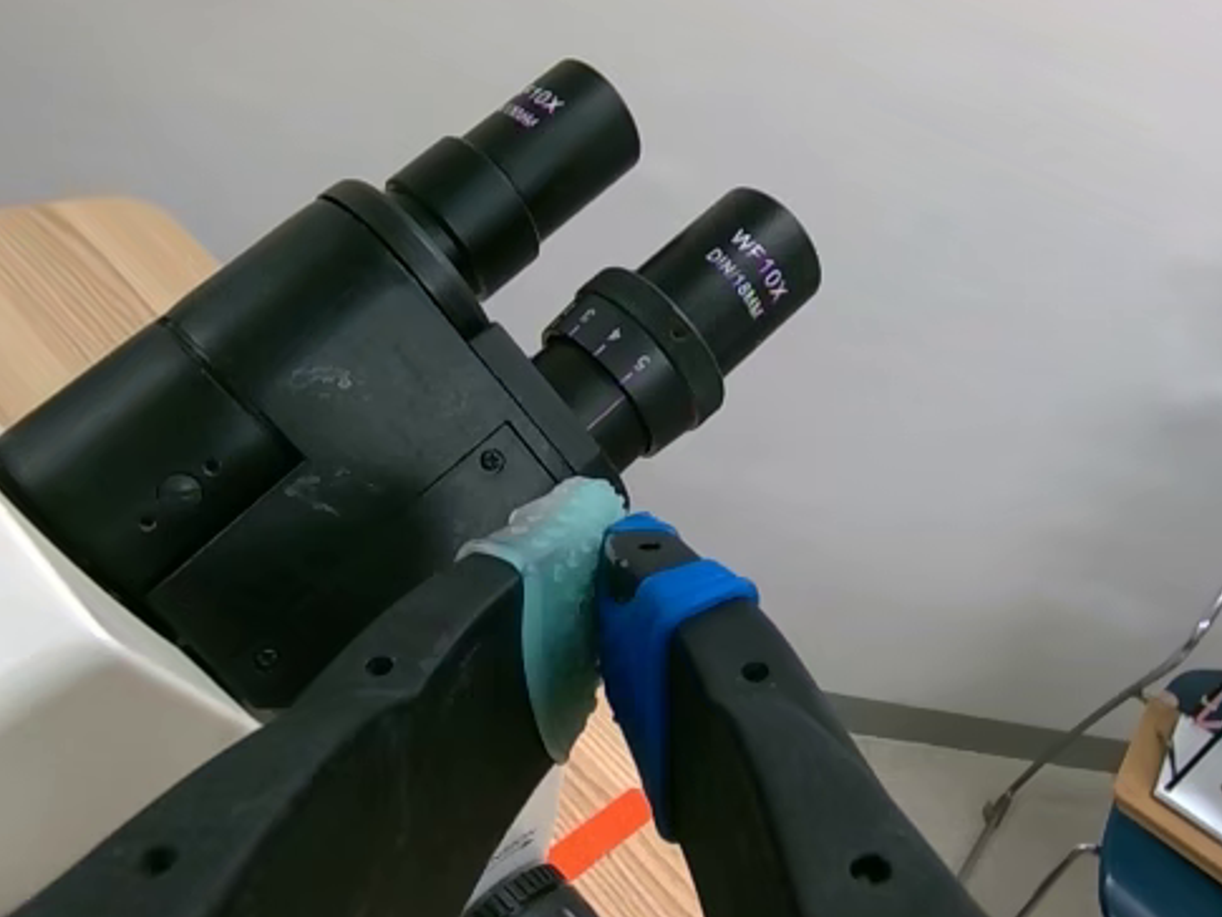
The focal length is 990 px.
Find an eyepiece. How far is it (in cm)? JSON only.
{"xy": [492, 190], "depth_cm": 19.2}
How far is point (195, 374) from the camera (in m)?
0.15
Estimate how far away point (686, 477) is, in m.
1.28
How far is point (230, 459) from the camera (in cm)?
15.4
